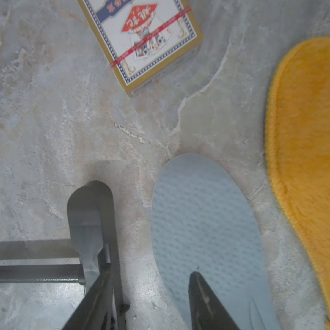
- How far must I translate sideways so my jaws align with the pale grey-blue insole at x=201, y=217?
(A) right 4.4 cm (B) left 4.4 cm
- A
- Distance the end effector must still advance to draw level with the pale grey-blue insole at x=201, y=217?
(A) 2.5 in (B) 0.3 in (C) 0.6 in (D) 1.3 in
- A
